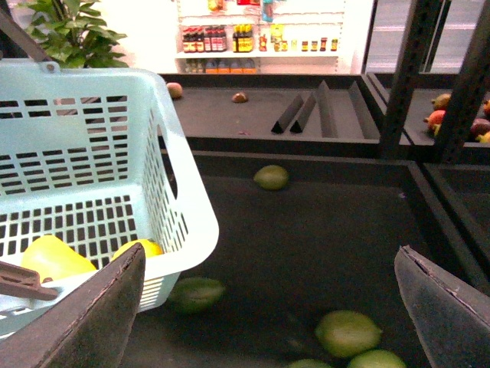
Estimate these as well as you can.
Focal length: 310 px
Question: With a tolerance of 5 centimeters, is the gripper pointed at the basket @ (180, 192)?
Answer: no

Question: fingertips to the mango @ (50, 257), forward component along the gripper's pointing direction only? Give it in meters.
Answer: about 0.180 meters

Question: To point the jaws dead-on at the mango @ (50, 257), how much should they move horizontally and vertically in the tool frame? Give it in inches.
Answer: 9.0 inches to the left and 6.7 inches down

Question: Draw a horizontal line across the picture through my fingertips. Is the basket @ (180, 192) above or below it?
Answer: above

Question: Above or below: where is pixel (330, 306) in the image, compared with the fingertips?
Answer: below

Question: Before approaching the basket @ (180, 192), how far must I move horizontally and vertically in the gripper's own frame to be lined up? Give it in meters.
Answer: 0.067 meters to the left and 0.072 meters down

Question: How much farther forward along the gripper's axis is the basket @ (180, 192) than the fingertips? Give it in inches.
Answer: about 6.3 inches

